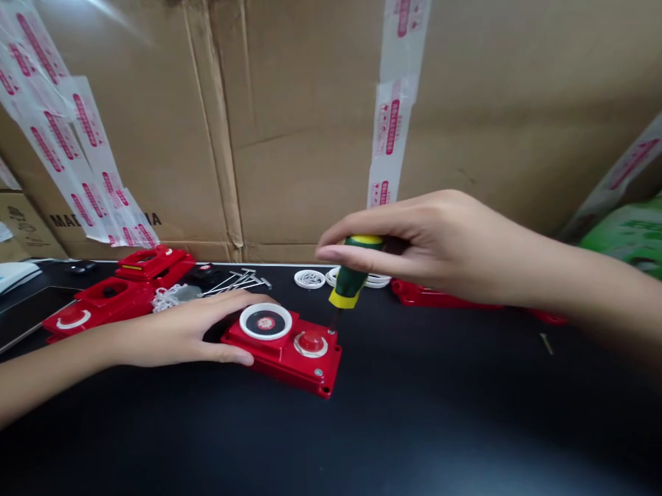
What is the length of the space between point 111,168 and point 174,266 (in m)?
0.241

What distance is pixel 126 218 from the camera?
1.136 ft

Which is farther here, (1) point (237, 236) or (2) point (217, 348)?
(1) point (237, 236)

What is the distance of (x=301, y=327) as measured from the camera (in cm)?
24.2

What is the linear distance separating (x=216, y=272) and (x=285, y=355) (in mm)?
221

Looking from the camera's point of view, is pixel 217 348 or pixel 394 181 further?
pixel 394 181

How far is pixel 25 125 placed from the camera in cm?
22.6

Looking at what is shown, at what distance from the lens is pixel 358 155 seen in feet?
1.223

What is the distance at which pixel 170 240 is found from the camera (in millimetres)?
390

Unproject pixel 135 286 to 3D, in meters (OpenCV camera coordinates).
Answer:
(-0.263, 0.071, 0.254)

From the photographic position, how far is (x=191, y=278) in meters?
0.338

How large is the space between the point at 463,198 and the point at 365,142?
0.258 metres

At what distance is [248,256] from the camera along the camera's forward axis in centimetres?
45.1

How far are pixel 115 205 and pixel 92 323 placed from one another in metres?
0.277

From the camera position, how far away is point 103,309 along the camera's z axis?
0.706 feet

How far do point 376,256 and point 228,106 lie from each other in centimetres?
34.2

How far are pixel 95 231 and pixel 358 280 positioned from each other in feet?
1.646

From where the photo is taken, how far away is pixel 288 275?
0.399 meters

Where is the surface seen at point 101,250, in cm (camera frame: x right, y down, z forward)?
(-47.3, 0.6, 36.9)

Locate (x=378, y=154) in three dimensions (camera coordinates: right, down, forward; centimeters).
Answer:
(6.4, -18.2, 37.5)
